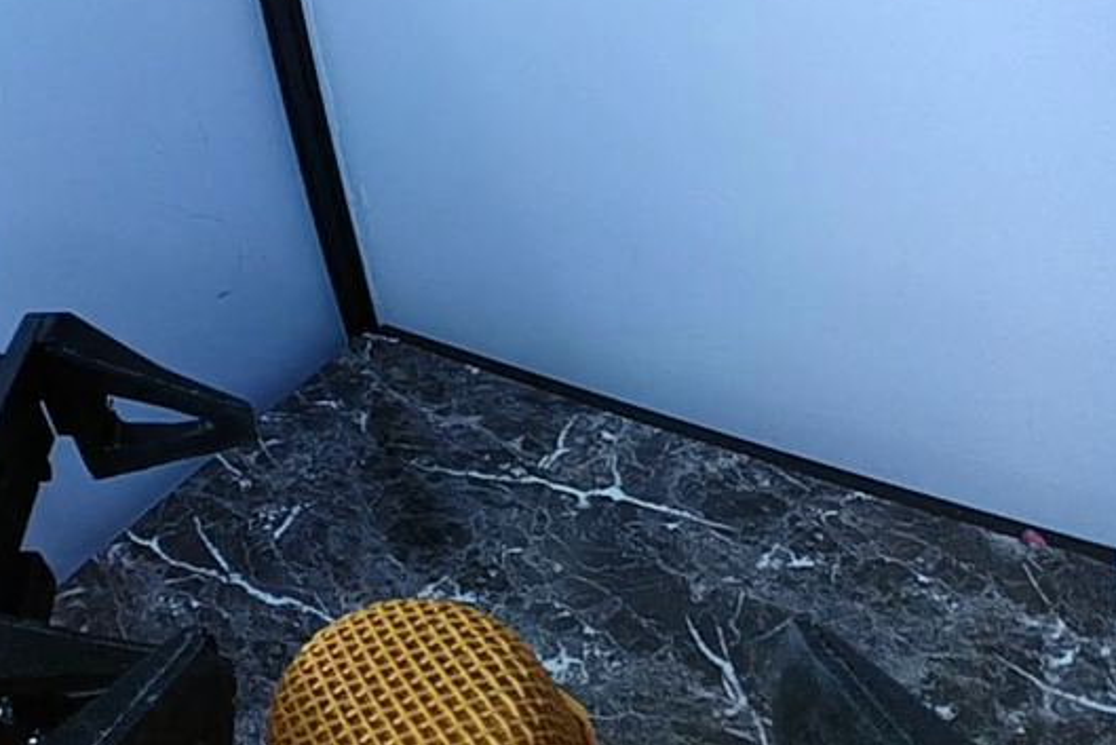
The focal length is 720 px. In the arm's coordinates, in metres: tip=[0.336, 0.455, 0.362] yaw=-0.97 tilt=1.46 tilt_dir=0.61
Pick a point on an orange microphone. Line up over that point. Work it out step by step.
Orange microphone: at (418, 705)
Spot straight below the gripper: (502, 674)
Gap right in the picture ~ -0.009 m
Gap up in the picture ~ -0.013 m
Picture right, in the arm's axes = (cos(yaw), sin(yaw)) = (cos(-0.97), sin(-0.97)) = (0.565, -0.825)
Picture up, in the arm's axes = (-sin(yaw), cos(yaw)) = (0.825, 0.565)
Move = gap right * picture right + gap up * picture up = -0.009 * (0.565, -0.825) + (-0.013) * (0.825, 0.565) = (-0.016, 0.000) m
Target = tip + move = (0.336, 0.455) + (-0.016, 0.000) = (0.320, 0.455) m
Distance to move = sqrt((-0.016)**2 + 0.000**2) = 0.016 m
Lined up to begin with (within 0.02 m)? 0.016 < 0.02, so yes
